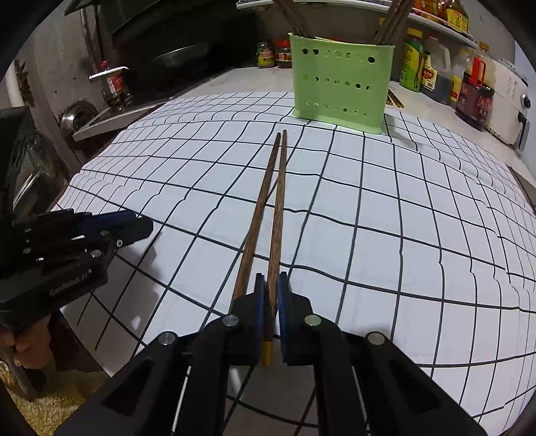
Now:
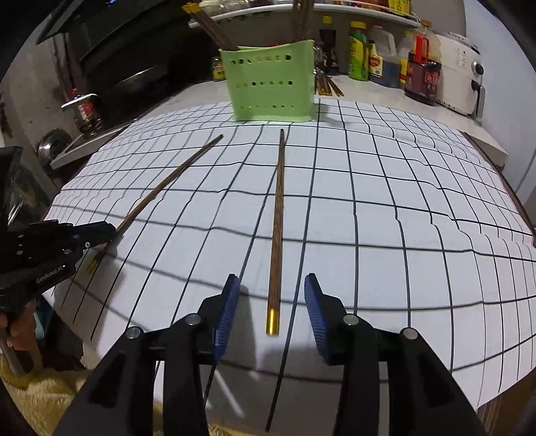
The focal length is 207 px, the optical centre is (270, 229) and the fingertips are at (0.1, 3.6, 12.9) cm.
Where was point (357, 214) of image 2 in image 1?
[443, 264]
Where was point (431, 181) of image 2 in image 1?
[493, 227]
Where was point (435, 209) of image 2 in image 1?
[497, 262]
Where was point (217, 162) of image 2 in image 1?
[285, 168]
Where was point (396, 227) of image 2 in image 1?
[471, 282]
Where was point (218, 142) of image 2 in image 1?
[282, 142]
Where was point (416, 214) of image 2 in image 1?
[484, 267]
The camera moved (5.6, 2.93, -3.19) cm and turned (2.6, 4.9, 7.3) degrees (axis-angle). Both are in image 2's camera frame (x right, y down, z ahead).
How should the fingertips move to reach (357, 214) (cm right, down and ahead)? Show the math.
In image 1: (443, 264)
Lens distortion: too large to triangulate
Depth by eye ≈ 16.3 cm
Right of the camera ≈ 7.3 cm
Down from the camera ≈ -1.2 cm
Offset = (right, down, depth) - fingertips = (7.3, -1.2, 16.3) - (0.1, 3.6, 12.9) = (7.2, -4.8, 3.4) cm
Between the fingers? no
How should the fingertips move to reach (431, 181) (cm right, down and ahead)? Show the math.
In image 1: (493, 227)
Lens distortion: noticeable, but triangulation still works here
With the camera's turn undone = (493, 227) rotated by (-2.6, -4.9, -7.3) degrees = (456, 211)
Parallax in y = 211 - 181 = 30 px
Pixels from centre = 211 - 229 = -18 px
Depth = (focal length * move down - pixels from centre * move ahead) / parallax = (207 * 2.93 - (-18) * (-3.19)) / 30 = (606.51 - 57.42) / 30 = 549.09 / 30 = 18.3 cm
Right of the camera ≈ 18.9 cm
Down from the camera ≈ -5.6 cm
Offset = (right, down, depth) - fingertips = (18.9, -5.6, 18.3) - (0.1, 3.6, 12.9) = (18.8, -9.2, 5.4) cm
Between the fingers? no
